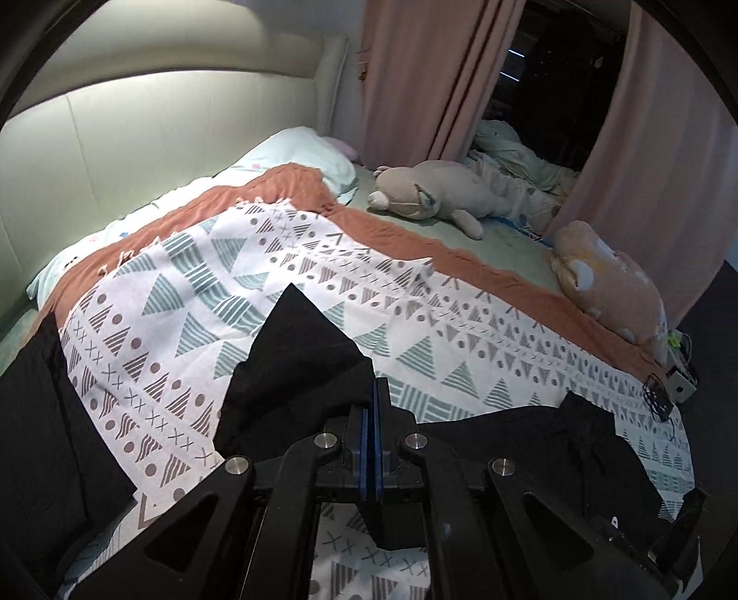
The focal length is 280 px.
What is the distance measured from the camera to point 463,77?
75.2 centimetres

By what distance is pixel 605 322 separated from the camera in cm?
66.0

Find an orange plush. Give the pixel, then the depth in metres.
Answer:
(608, 286), 0.645 metres

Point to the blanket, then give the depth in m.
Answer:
[276,276], 0.478 m

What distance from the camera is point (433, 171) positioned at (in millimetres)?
821

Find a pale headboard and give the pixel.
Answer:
(138,129)

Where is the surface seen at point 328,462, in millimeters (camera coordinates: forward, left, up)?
(74, 11, -43)

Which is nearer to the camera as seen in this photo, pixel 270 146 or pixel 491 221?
pixel 270 146

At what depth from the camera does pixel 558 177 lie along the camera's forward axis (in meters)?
1.133

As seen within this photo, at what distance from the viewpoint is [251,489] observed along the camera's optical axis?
0.061m

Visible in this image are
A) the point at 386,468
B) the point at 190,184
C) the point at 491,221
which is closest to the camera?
the point at 386,468

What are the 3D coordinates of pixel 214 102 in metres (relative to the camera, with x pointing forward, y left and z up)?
(0.525, 0.413, 0.571)

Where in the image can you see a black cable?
(659,396)

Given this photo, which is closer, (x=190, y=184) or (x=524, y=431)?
(x=524, y=431)

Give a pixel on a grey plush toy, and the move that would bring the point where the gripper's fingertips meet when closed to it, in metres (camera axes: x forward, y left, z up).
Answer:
(429,194), offset (0.642, -0.184, 0.386)

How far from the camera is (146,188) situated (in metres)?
0.460

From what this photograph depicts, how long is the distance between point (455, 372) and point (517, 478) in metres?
0.382

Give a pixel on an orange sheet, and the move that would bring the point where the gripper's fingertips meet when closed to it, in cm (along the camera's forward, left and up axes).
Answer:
(392, 230), offset (59.1, -6.5, 25.2)

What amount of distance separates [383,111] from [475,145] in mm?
490

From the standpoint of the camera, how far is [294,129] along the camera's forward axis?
87.6 cm

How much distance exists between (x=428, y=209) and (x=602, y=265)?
1.978 ft

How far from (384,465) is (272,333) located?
122mm

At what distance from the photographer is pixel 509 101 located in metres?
1.282
